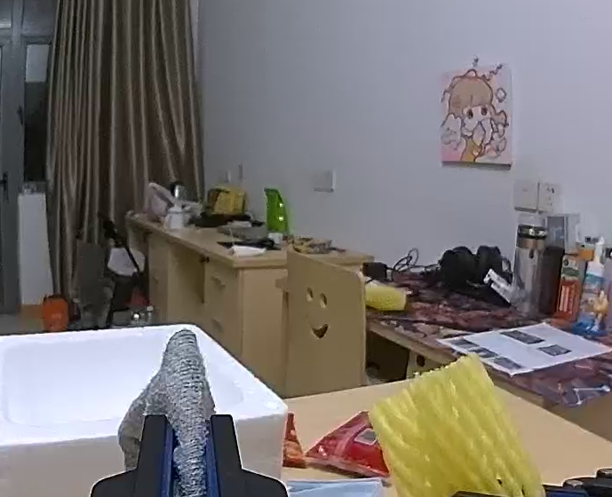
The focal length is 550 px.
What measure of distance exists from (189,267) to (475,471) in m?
2.442

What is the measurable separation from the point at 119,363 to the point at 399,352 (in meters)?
0.909

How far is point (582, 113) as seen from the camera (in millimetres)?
1286

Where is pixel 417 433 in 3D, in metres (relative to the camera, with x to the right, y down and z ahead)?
(0.042, 0.065, 0.186)

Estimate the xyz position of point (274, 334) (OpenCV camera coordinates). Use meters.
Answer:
(-0.111, 0.305, 1.940)

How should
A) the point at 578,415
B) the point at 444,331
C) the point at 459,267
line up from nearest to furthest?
the point at 578,415 → the point at 444,331 → the point at 459,267

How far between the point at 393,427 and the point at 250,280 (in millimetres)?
1690

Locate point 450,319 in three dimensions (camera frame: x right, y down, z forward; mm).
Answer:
(326, 150, 1185)

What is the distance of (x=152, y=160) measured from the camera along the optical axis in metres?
3.689

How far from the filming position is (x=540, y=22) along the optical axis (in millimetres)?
1362

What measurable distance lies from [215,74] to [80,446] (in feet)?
11.717

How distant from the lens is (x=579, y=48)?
126.6 cm

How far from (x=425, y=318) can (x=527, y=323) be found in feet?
0.803

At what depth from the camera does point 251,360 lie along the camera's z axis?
1915 millimetres

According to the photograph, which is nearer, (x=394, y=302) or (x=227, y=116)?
(x=394, y=302)

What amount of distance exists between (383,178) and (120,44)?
2.404 m

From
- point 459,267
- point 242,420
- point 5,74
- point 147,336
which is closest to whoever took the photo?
point 242,420

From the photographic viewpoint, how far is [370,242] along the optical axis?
7.049 feet

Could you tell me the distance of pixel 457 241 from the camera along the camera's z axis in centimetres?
172.6

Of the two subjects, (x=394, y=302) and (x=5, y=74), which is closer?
(x=394, y=302)

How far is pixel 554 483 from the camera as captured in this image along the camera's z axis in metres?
0.518

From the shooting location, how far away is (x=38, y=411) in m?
0.374

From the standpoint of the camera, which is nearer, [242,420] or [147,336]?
[242,420]
